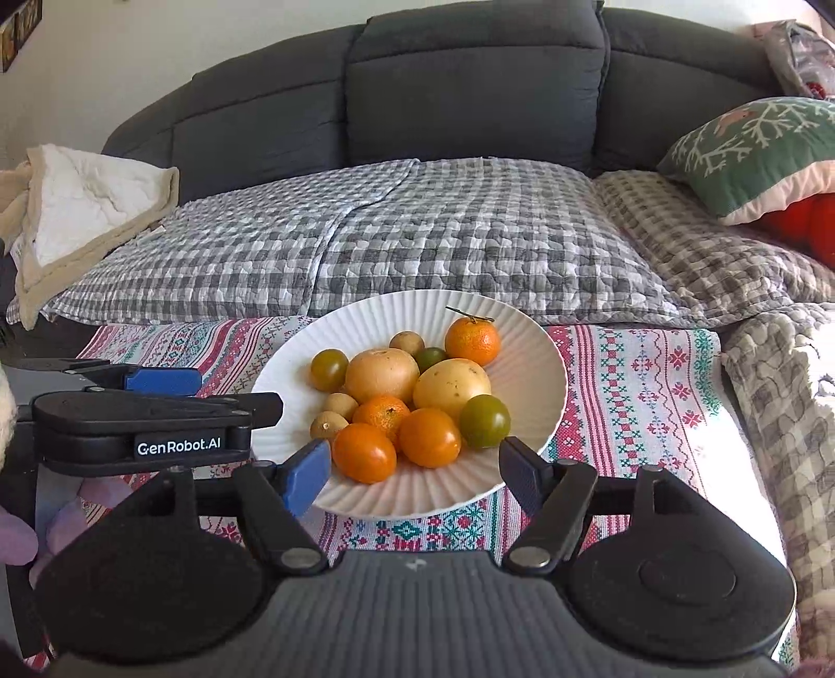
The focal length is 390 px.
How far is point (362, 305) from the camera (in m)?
0.330
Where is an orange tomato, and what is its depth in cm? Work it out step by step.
Position in the image: (364, 452)
Endpoints: (364, 423), (364, 484)
Size in the image = 484 - 423 = 61 px
Real size: about 3.3 cm
Distance from the camera = focal length * real size / size in the image = 390 * 3.3 / 61 = 21.1 cm
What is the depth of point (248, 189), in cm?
83.3
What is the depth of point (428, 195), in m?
0.537
